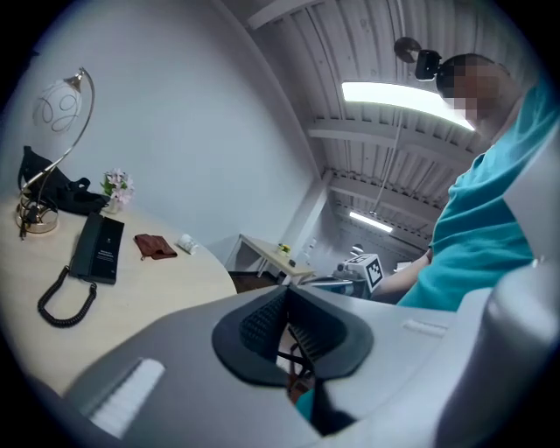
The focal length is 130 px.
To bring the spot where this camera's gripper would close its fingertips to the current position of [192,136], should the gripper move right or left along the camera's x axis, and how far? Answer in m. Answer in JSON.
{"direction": "left", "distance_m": 0.820}

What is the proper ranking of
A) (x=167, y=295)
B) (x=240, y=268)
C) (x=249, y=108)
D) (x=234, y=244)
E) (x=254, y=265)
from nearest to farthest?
(x=167, y=295) → (x=249, y=108) → (x=234, y=244) → (x=240, y=268) → (x=254, y=265)

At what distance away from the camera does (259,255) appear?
240.8cm

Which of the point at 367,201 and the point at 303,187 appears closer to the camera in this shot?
the point at 303,187

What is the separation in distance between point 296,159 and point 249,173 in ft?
3.254

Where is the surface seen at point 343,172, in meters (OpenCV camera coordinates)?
(1.459, -1.178, 2.869)

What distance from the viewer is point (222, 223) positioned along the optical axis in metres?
1.579

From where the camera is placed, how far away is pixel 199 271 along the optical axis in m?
0.483

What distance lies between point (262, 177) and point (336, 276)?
1.725 meters

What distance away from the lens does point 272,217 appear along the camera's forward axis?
231.9 cm

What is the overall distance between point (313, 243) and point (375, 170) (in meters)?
2.278

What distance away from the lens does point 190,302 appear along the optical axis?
0.307 m

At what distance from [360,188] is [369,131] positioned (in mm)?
1592

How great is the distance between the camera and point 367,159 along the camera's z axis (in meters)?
2.083

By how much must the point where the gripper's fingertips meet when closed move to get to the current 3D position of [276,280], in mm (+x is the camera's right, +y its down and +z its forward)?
(-139, 1244, 2685)

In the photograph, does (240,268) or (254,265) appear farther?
(254,265)

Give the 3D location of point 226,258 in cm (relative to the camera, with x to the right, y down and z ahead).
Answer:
(-82.0, 53.5, 182.3)

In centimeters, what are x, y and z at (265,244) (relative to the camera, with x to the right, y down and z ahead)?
(-26.2, 35.7, 208.3)

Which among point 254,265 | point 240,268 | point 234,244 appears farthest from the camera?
point 254,265

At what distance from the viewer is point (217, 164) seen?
1.239m

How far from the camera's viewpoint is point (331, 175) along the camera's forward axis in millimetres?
3019

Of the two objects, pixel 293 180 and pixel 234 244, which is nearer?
pixel 234 244

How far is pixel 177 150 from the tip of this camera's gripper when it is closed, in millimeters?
1388

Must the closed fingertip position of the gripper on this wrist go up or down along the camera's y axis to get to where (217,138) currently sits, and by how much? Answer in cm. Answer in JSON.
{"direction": "up", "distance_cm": 89.4}

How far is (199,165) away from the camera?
1.103m

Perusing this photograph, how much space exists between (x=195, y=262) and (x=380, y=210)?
14.270ft

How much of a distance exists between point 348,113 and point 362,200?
2.649 meters
